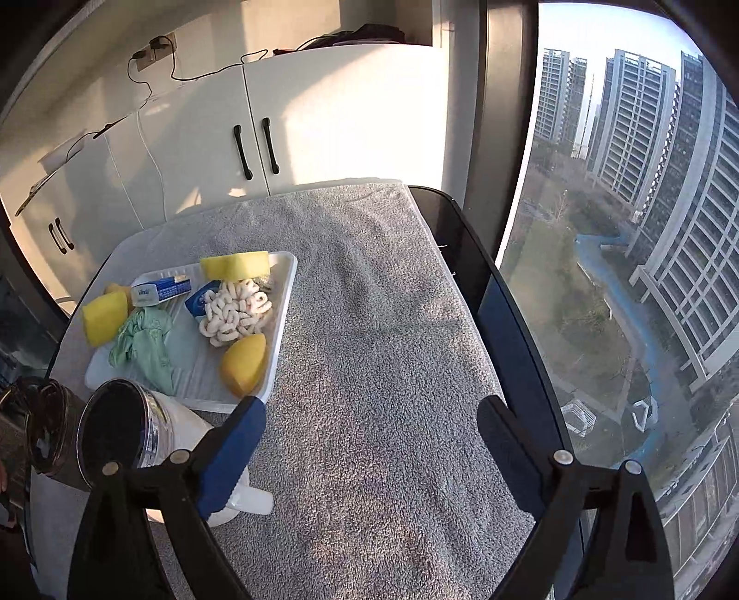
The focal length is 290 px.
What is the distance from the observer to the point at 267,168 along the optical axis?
511 millimetres

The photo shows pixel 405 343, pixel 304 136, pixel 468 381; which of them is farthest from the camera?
pixel 304 136

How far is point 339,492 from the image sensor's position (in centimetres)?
18.3

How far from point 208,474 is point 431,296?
26.9 centimetres

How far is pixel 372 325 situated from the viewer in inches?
10.98

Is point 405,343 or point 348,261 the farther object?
point 348,261

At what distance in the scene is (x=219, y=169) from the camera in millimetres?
485

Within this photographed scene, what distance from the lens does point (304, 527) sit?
0.539ft

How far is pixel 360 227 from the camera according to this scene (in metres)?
0.393

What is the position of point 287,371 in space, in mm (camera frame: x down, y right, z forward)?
(47, -76, 250)

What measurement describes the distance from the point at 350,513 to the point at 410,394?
0.111 m

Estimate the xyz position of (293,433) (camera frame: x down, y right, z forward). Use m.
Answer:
(0.093, -0.063, 0.214)

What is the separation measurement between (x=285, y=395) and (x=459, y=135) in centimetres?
59.8

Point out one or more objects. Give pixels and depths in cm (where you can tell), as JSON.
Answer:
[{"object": "green cloth", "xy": [146, 344], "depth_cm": 23.5}, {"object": "white knotted rope", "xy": [236, 312]}, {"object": "grey towel", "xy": [370, 369], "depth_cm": 24.9}, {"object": "clear lid", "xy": [139, 429]}, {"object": "dark jar", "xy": [46, 429]}, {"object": "white tray", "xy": [282, 319], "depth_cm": 25.0}]

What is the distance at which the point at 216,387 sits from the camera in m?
0.239

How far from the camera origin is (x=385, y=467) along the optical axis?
0.194 metres

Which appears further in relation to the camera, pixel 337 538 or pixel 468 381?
pixel 468 381

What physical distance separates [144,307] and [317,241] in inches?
9.70
